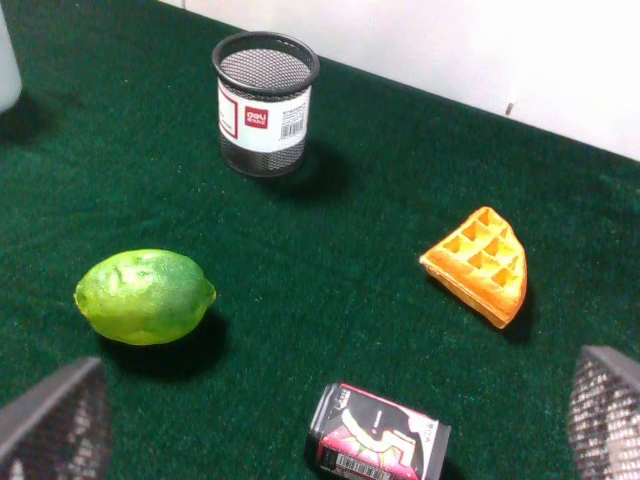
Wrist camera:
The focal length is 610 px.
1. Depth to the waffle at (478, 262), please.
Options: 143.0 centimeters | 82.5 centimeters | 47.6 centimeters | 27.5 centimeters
47.6 centimeters
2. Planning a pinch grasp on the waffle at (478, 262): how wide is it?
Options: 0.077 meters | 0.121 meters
0.077 meters
